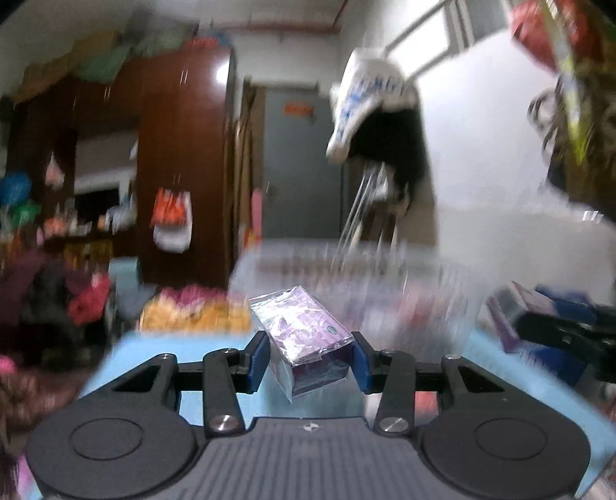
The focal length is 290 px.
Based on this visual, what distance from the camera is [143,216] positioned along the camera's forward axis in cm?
210.8

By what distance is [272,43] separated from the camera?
7.525 feet

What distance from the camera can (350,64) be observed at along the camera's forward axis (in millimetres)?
1060

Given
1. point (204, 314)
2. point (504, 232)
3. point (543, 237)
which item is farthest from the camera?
point (204, 314)

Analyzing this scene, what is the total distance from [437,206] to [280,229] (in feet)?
5.592

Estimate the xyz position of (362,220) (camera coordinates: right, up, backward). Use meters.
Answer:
(0.353, 0.353, -1.828)

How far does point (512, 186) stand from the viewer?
71.3 centimetres

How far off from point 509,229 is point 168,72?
8.678ft

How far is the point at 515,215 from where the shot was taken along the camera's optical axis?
713 mm

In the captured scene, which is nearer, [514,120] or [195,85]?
[514,120]

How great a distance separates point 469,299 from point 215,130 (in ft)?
7.625

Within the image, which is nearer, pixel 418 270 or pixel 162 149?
pixel 418 270

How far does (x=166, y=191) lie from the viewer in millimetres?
2088

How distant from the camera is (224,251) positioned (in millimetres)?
2299

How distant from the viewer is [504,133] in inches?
27.56

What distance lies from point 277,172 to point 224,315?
5.932 ft

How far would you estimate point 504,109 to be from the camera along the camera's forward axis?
0.670m

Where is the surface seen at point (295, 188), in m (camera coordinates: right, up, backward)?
(-0.121, 0.796, -2.577)

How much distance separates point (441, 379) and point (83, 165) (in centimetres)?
353.4

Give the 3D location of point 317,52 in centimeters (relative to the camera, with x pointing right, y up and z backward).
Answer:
(9.8, 235.4, -237.3)

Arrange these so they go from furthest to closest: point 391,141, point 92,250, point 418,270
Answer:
point 92,250
point 391,141
point 418,270

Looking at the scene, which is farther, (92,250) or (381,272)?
(92,250)

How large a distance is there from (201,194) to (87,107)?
1542mm
